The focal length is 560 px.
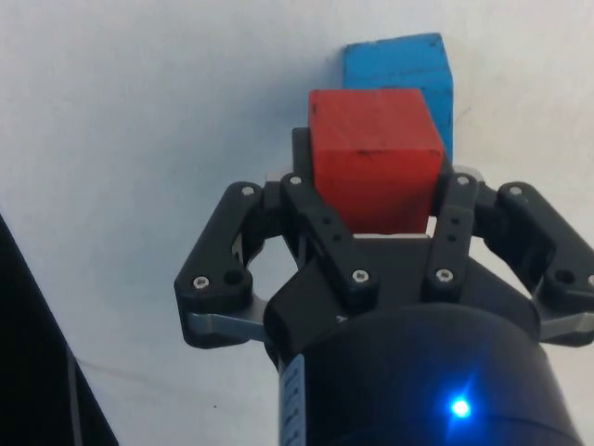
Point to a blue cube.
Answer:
[398,68]

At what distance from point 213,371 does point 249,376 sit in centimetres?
3.3

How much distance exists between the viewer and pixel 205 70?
0.31 metres

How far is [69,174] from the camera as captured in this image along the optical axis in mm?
368

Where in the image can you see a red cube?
(373, 169)

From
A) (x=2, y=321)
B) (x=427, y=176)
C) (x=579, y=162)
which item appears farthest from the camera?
(x=2, y=321)

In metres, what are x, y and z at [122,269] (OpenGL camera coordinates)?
(-0.134, -0.028, -0.431)

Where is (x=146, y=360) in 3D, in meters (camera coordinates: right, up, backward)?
(-0.139, -0.117, -0.517)

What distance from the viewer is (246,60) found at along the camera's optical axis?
1.001 ft

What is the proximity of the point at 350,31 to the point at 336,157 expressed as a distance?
130 mm

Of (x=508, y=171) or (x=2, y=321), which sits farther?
(x=2, y=321)

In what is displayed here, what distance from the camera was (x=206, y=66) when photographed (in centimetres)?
30.9

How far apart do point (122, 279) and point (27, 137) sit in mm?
133

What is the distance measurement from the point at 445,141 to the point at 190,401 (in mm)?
402

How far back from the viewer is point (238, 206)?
18.3 centimetres

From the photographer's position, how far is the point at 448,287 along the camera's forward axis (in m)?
0.14

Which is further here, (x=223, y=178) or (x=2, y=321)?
(x=2, y=321)

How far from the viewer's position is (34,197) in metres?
0.39

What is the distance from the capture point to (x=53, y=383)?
91.7 centimetres
